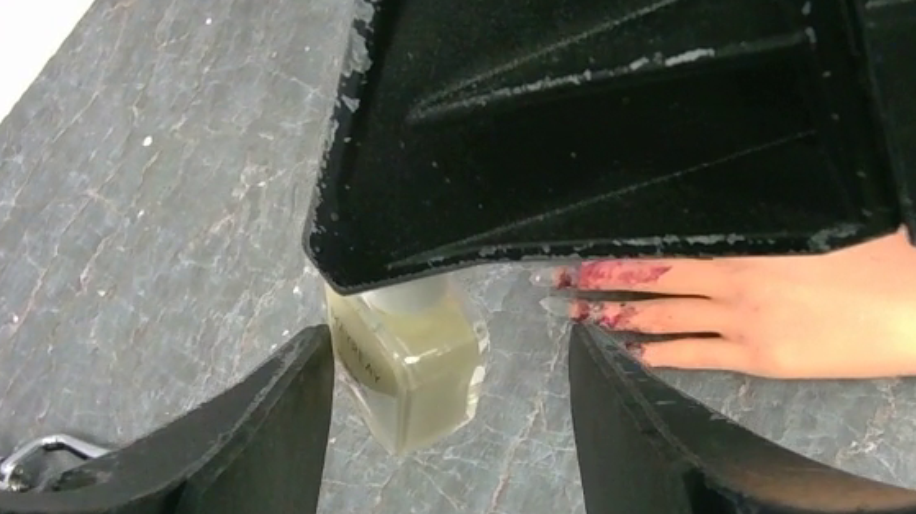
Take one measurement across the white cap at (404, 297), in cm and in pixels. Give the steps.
Physical size ≈ 1.4 cm
Opposite edges: (373, 305), (448, 288)
Size in pixels = sqrt((448 - 373)^2 + (305 - 288)^2) = 77 px
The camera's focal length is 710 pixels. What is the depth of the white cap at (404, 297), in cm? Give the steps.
Depth = focal length * physical size / size in pixels = 710 * 1.4 / 77 = 12.9 cm
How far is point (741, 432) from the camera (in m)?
0.092
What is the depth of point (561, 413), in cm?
34.8
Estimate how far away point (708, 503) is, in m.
0.070
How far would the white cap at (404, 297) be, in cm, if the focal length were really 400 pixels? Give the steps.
Depth = focal length * physical size / size in pixels = 400 * 1.4 / 77 = 7.3 cm
